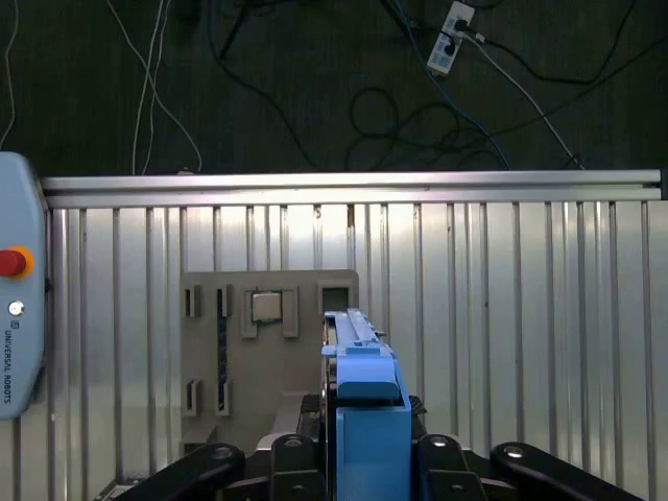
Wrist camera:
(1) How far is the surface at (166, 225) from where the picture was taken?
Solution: It's 49.5cm away.
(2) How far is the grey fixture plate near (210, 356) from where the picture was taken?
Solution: It's 48.1cm away.
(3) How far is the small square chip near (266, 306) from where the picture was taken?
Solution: It's 47.5cm away.
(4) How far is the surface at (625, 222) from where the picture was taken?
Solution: It's 50.1cm away.
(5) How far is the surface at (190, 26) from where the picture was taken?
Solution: It's 133.8cm away.
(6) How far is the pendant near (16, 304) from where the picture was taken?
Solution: It's 45.2cm away.
